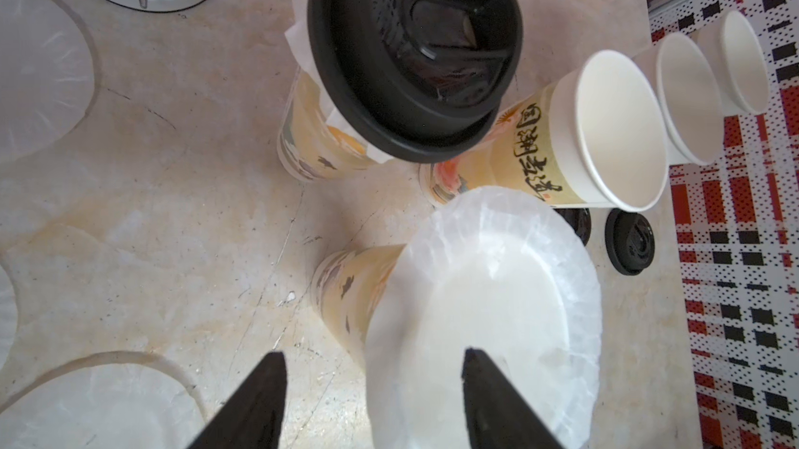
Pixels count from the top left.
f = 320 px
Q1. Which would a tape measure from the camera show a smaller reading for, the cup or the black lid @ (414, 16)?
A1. The black lid.

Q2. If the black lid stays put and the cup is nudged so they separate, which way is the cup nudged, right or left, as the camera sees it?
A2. Right.

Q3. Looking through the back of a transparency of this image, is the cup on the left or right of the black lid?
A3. Left.

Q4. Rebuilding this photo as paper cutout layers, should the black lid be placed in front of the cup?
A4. Yes.

